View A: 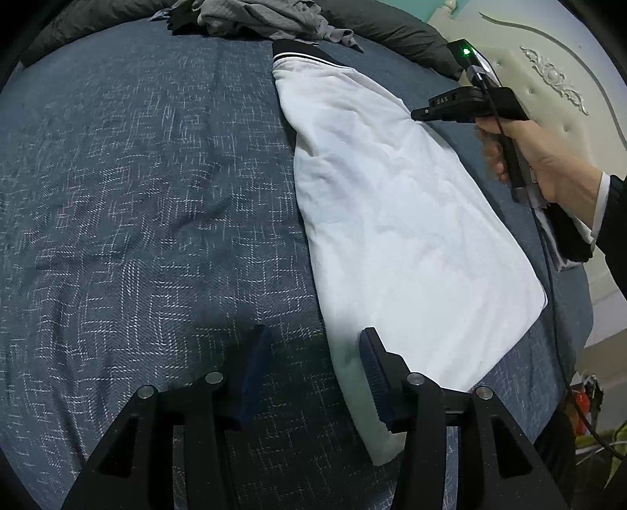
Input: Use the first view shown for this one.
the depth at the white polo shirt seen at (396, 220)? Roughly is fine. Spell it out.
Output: fifteen centimetres
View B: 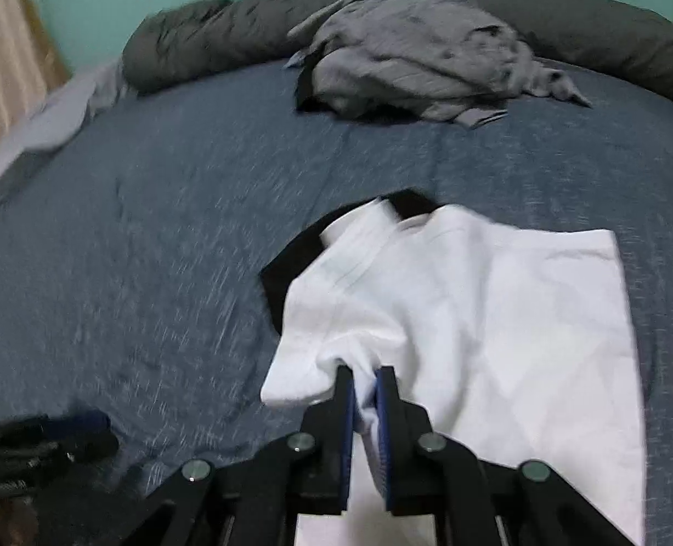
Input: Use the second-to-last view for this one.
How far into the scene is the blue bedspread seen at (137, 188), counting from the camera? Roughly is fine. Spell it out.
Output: eleven centimetres
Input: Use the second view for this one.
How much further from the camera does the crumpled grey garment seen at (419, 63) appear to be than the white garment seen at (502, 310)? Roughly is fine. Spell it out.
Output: sixteen centimetres
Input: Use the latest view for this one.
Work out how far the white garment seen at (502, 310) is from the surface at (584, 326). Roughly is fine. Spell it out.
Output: seven centimetres
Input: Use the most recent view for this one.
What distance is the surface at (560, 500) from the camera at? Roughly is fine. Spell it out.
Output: five centimetres
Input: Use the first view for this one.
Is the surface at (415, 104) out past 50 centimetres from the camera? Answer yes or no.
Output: no
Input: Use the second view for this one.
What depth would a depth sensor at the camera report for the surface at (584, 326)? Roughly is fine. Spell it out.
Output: nineteen centimetres
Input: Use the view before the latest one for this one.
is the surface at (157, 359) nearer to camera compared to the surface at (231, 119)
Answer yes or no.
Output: yes
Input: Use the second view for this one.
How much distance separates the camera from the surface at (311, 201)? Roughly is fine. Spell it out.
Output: thirty-two centimetres
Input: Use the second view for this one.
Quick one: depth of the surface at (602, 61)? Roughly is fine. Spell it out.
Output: forty-three centimetres
